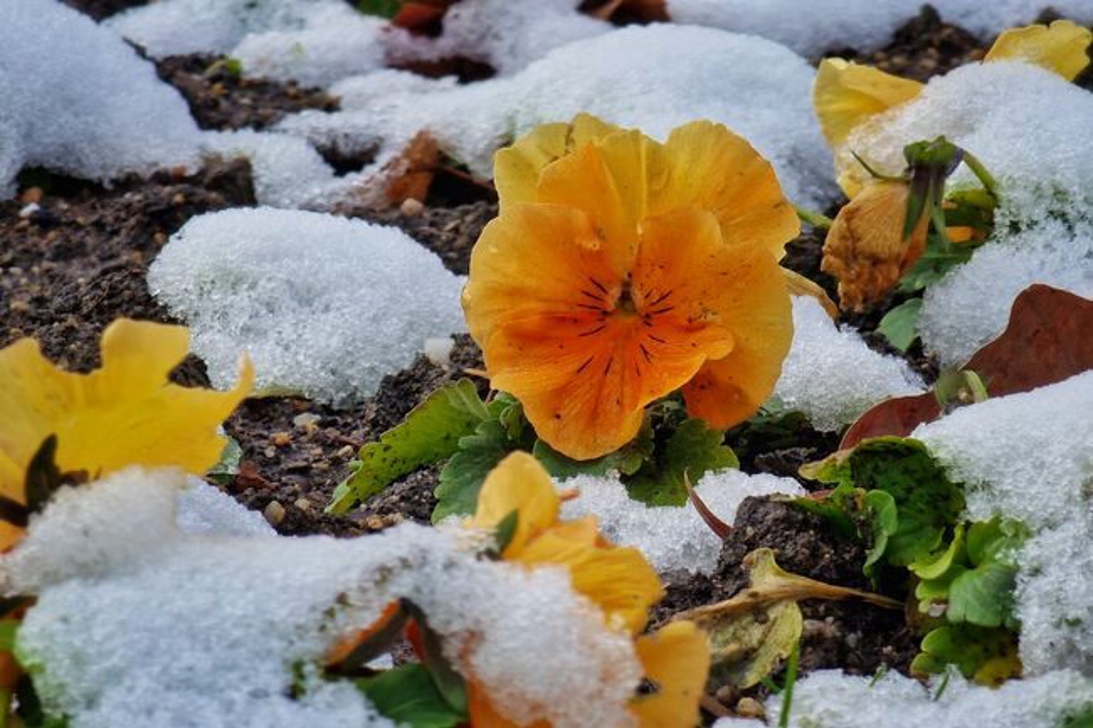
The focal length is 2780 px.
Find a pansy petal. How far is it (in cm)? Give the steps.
Position in the image: (750, 343)
Endpoints: (720, 427), (772, 259)
Span in the image = sqrt((772 - 720)^2 + (427 - 259)^2) = 176 px
Actual span: about 2.8 cm
Depth = focal length * actual span / span in the image = 2780 * 2.8 / 176 = 44.2 cm
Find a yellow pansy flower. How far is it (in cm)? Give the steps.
Position in the image: (890, 91)
Endpoints: (819, 121), (1088, 31)
Span in the image = sqrt((1088 - 819)^2 + (121 - 31)^2) = 284 px
Actual span: about 5.4 cm
Depth = focal length * actual span / span in the image = 2780 * 5.4 / 284 = 52.9 cm
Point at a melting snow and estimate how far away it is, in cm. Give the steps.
Position in the image: (306, 300)
Endpoints: (148, 276), (461, 320)
Span in the image = sqrt((461 - 148)^2 + (320 - 276)^2) = 316 px
Actual span: about 6.0 cm
Depth = focal length * actual span / span in the image = 2780 * 6.0 / 316 = 52.8 cm
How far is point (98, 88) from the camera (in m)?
0.616
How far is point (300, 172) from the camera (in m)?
0.608
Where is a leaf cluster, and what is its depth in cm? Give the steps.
Position in the image: (510, 431)
Endpoints: (359, 454), (732, 451)
Span in the image = sqrt((732 - 359)^2 + (454 - 451)^2) = 373 px
Actual span: about 6.1 cm
Depth = focal length * actual span / span in the image = 2780 * 6.1 / 373 = 45.5 cm
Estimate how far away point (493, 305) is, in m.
0.437
